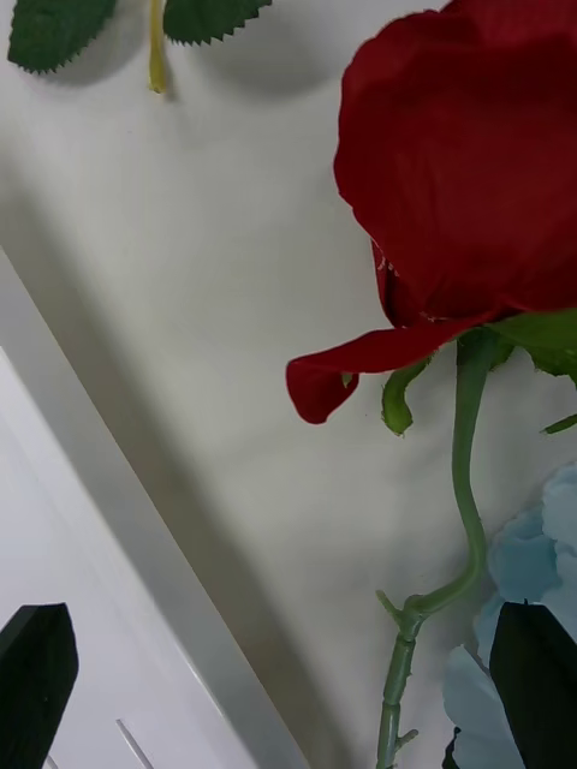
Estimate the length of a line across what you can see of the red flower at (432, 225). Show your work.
Actual span ≈ 6.4 cm
Endpoints: (432, 11), (432, 351)
Span in the image = 351 - 11 = 340 px
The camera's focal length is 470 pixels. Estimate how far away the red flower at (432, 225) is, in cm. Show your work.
Depth = focal length · actual span / span in the image = 470 · 6.4 / 340 = 8.8 cm
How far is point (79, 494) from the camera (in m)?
0.136
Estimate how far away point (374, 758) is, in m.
0.193
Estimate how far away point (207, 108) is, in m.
0.145
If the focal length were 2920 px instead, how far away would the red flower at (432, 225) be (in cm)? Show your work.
Depth = focal length · actual span / span in the image = 2920 · 6.4 / 340 = 55.0 cm
